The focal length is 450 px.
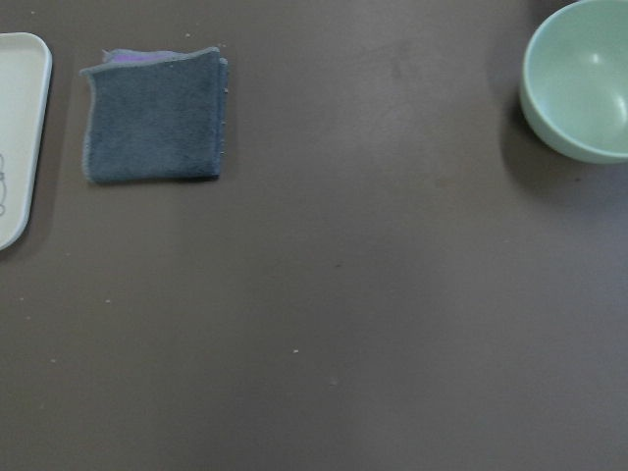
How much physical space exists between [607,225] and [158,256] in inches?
14.74

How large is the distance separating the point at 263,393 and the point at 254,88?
0.27 metres

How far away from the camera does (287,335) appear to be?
14.48 inches

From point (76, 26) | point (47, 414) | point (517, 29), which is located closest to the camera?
point (47, 414)

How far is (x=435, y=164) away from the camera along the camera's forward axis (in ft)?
1.28

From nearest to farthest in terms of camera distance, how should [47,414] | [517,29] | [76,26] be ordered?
[47,414]
[517,29]
[76,26]

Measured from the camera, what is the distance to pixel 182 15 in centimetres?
44.8

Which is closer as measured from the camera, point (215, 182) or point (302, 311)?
point (302, 311)

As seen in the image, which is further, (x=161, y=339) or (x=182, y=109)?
(x=182, y=109)

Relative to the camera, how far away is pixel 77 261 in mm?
398

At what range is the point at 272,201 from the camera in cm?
39.5

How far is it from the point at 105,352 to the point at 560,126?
42.3 cm

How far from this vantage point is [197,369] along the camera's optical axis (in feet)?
1.21

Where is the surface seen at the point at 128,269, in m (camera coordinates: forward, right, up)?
(0.392, -0.162, -0.031)

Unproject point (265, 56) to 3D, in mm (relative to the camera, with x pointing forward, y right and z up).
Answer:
(429, -47, 168)

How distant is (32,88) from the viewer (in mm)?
441

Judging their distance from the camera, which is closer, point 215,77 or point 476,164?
point 476,164

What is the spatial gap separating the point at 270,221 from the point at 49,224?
0.661 feet

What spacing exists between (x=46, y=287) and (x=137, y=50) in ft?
0.78

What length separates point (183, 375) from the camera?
36.8 centimetres

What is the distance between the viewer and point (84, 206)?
410 mm

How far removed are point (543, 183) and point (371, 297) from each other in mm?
173

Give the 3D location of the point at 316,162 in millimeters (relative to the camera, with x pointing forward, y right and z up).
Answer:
(400, 1, 63)
